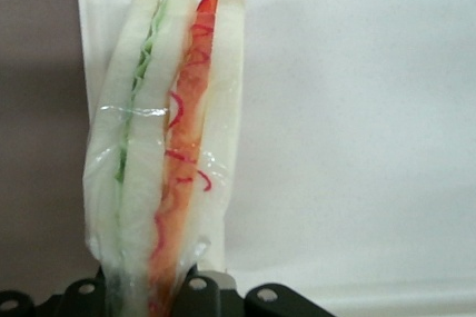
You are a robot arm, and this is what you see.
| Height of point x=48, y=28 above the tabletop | 0 mm. |
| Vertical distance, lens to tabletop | 227 mm. |
